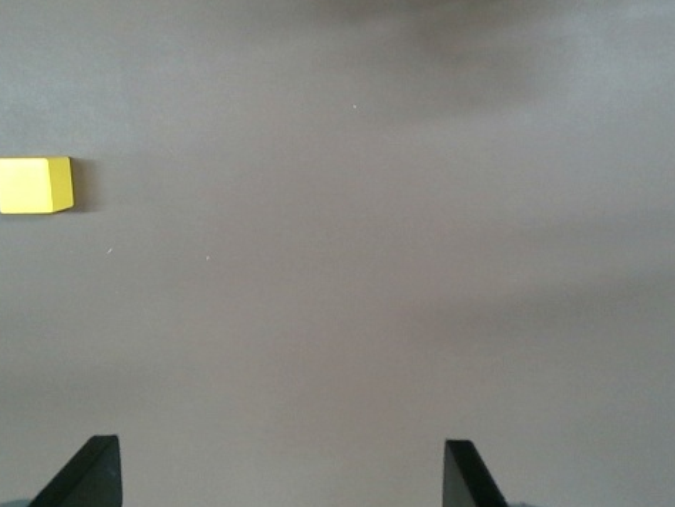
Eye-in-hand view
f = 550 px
Compare the spot at pixel (145, 399) with the spot at pixel (57, 185): which one is closer to the camera?
Answer: The spot at pixel (57, 185) is closest.
Checking: how far is the spot at pixel (165, 322) from my camera right now, in metres? Roughly is fine.
Answer: About 0.57 meters.
Is the spot at pixel (204, 173) more than 1 meter from where the picture was taken?
Answer: No.
How far back from the lens is the spot at pixel (319, 342), in metres? Roughly is fine.
Answer: It's roughly 0.58 meters from the lens.
I'm wondering how far the spot at pixel (580, 188) is from the spot at pixel (145, 399). [metres] Roughly is fine.
Answer: It comes to 0.50 meters.
